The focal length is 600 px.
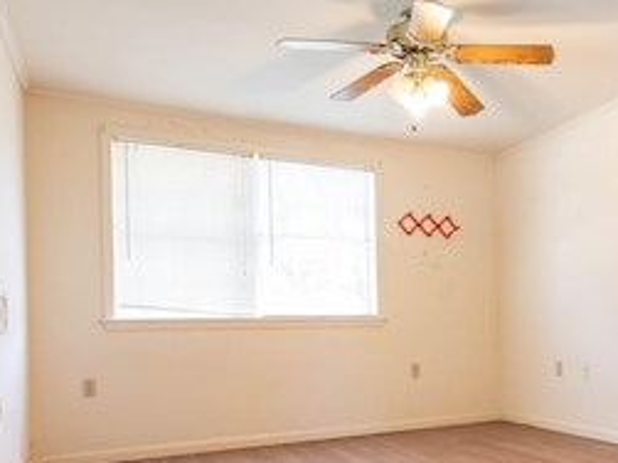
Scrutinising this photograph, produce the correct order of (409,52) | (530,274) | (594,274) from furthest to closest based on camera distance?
(530,274) > (594,274) > (409,52)

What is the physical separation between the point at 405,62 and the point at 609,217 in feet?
5.98

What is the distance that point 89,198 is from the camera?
4320mm

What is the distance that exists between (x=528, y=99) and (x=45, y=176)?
2.98 metres

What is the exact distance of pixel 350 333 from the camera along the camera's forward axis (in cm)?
454

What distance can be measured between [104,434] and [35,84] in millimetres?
2107

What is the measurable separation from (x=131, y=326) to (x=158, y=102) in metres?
1.42

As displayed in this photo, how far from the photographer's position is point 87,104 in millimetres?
4425

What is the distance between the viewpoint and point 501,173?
4.96m

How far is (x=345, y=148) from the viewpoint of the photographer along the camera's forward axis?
4.77 meters

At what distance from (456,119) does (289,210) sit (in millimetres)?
1377

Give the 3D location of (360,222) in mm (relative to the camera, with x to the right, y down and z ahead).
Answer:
(445, -47, 4773)

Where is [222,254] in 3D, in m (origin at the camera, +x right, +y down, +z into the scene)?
(-0.52, 0.20, 4.49)

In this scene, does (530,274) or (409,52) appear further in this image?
(530,274)

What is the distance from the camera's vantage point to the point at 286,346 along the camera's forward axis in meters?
4.42

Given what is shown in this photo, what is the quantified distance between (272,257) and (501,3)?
2.46m

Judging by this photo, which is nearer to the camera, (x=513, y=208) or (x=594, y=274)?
(x=594, y=274)

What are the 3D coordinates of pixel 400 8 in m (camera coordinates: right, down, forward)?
(0.45, -0.98, 2.88)

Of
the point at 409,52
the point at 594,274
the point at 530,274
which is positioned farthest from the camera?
the point at 530,274

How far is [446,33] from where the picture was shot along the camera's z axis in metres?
2.86

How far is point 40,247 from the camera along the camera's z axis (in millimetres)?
4200

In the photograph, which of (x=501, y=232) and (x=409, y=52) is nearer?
(x=409, y=52)

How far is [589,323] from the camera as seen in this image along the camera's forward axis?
380 centimetres
